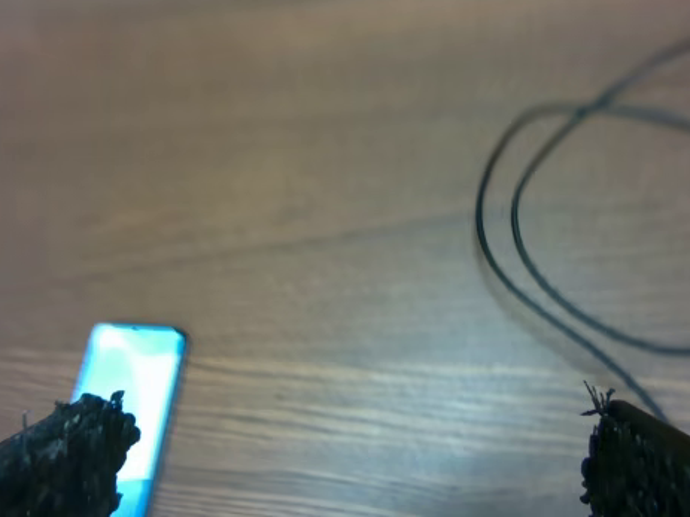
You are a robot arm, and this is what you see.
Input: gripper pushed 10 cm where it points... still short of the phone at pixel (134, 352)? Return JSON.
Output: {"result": true}
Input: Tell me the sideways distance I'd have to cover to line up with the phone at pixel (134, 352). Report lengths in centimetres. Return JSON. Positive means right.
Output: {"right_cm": -17.0}
